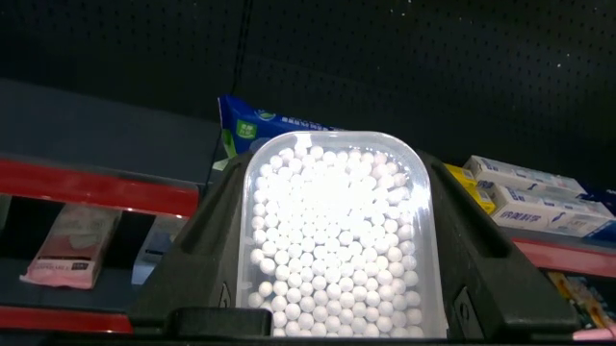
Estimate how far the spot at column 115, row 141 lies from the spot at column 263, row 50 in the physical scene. ~31.0 cm
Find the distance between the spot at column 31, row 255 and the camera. ~66.0 cm
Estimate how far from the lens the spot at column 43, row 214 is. ~71.8 cm
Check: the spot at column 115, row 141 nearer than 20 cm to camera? No
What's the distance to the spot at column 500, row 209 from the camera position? ~45.8 cm
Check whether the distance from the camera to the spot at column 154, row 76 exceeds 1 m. No
